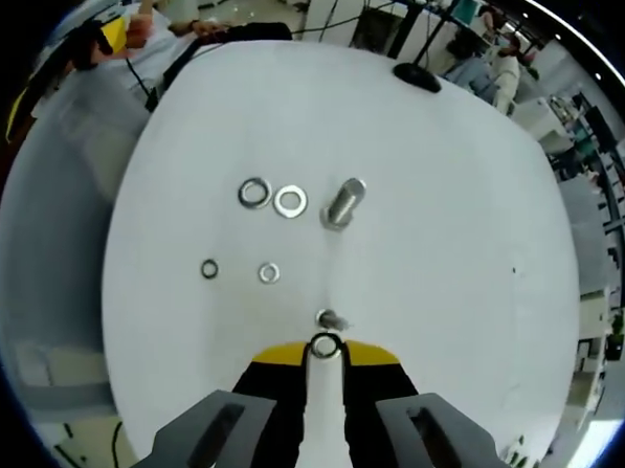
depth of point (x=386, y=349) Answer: 19.6 centimetres
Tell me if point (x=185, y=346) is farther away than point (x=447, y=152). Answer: nope
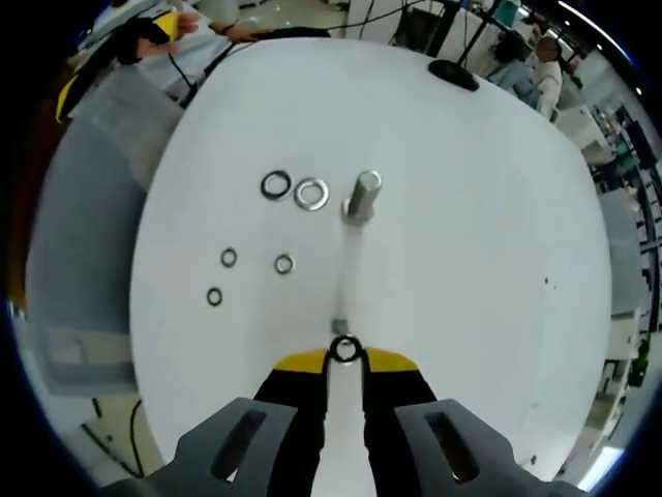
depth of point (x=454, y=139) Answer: 25.1 centimetres
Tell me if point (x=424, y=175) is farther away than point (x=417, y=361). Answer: yep
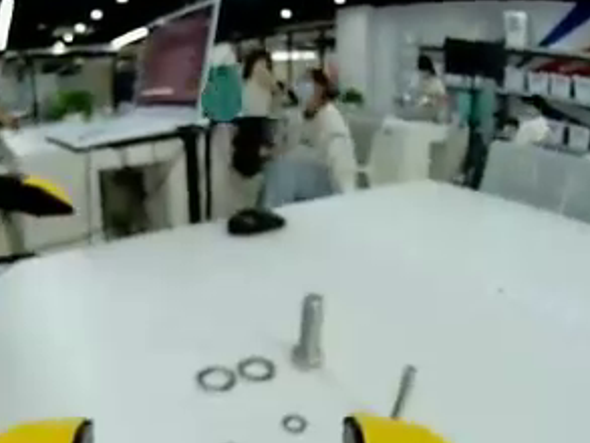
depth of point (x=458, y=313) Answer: 49.4 centimetres
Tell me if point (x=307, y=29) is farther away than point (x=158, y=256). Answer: yep
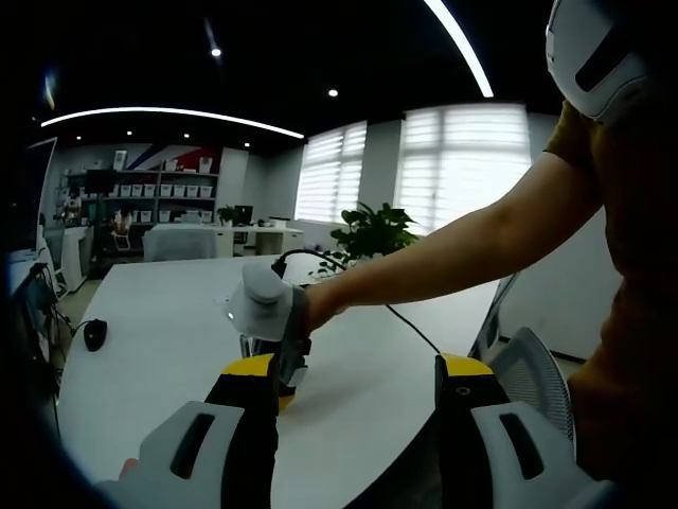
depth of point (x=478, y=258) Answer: 21.6 centimetres
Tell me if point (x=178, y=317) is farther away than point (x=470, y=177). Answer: nope
